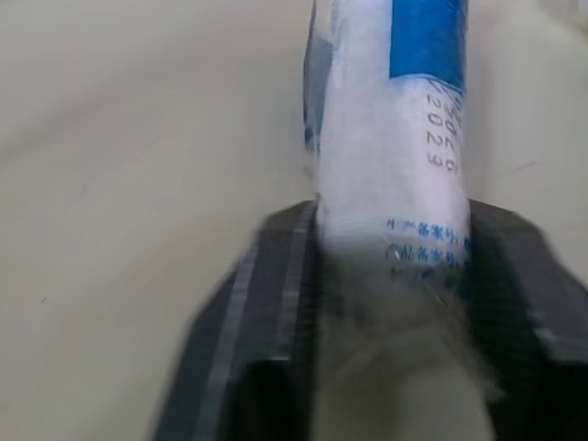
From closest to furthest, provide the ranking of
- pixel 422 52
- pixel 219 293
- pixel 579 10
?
pixel 219 293 < pixel 422 52 < pixel 579 10

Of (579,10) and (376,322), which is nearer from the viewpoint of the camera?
(376,322)

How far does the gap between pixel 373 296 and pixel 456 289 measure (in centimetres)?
1.3

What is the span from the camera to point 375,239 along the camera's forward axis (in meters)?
0.08

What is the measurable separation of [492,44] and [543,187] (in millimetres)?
46

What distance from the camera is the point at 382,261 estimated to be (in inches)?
2.96

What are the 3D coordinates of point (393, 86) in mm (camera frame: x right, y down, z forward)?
(18, -24, 87)

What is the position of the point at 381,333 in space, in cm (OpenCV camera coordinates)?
(1.4, 1.8, 7.8)

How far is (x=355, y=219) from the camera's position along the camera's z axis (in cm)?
7.8

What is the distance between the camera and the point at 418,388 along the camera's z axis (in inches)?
3.19

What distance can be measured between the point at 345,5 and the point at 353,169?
4.1 centimetres

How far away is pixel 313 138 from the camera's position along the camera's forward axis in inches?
4.11

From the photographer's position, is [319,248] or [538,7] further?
[538,7]

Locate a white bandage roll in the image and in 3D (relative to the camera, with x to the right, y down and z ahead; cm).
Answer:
(394, 75), at (1.8, -2.6, 8.8)

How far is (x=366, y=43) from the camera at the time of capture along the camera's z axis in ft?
0.31

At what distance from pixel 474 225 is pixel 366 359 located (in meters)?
0.03

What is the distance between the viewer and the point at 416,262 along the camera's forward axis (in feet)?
0.24

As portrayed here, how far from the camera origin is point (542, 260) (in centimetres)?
6.7
